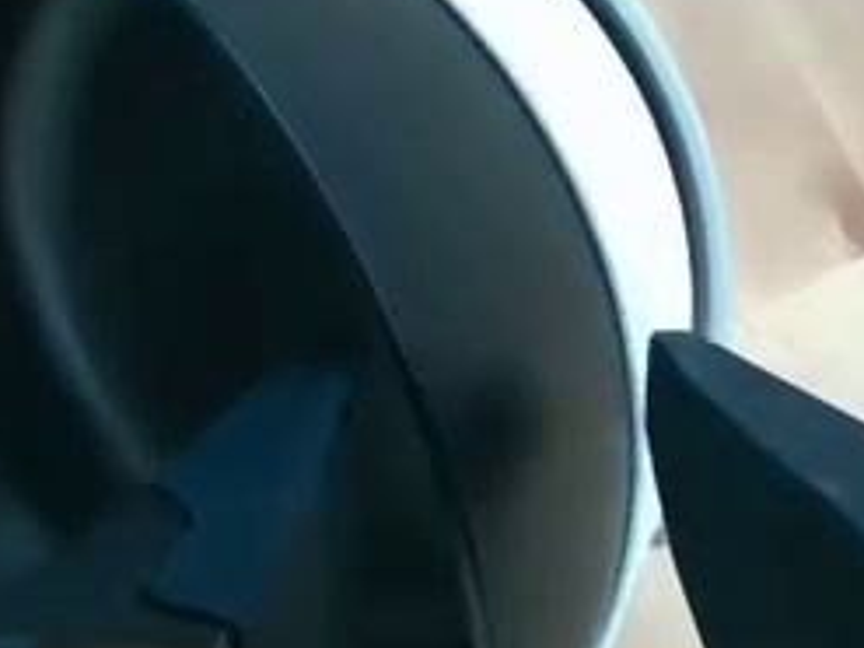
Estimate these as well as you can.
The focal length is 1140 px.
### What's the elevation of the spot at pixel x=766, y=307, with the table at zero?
0.0cm.

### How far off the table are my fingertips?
16.6cm.

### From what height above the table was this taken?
26.8cm.

